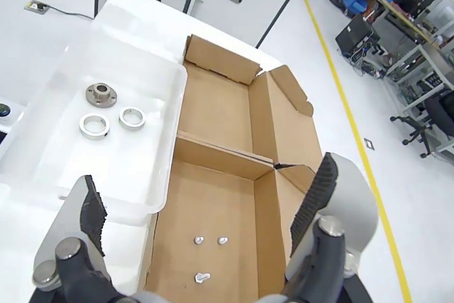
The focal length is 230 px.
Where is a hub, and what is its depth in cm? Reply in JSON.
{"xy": [100, 93], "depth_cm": 42.1}
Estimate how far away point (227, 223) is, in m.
0.427
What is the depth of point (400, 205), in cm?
201.3
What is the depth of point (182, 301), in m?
0.336
